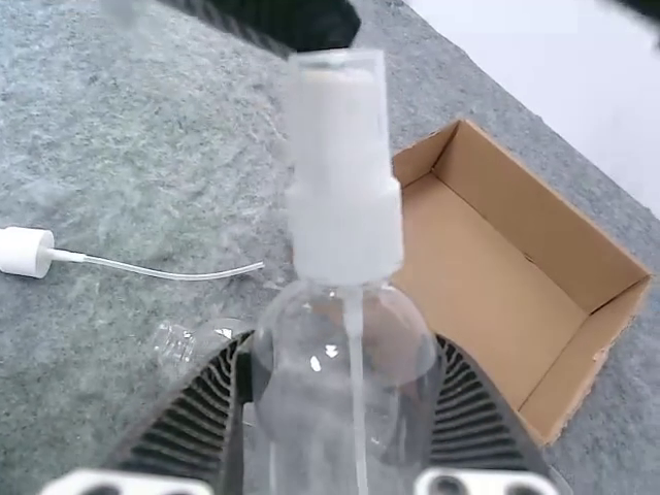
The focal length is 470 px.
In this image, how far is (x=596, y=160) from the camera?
0.531m

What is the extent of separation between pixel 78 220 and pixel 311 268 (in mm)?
268

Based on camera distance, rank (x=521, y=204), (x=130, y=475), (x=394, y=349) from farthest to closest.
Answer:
(x=521, y=204) → (x=394, y=349) → (x=130, y=475)

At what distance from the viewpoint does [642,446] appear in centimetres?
34.4

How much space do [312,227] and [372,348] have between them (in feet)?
0.108

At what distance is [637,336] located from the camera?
40.3cm

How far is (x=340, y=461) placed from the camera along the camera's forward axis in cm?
11.4

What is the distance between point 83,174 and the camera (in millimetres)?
337

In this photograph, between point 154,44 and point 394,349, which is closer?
point 394,349

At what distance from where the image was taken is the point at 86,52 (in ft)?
1.323

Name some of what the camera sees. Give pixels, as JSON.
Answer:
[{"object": "clear bottle", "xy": [347, 403]}]

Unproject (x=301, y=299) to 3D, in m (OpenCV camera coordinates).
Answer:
(-0.006, 0.013, 0.116)

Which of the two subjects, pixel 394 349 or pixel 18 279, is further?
pixel 18 279

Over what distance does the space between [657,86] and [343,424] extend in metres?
0.509

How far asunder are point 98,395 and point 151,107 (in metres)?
0.236

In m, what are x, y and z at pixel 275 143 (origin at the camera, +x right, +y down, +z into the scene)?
(-0.044, -0.092, 0.416)

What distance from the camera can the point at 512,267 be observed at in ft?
1.386

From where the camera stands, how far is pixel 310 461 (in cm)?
11.4
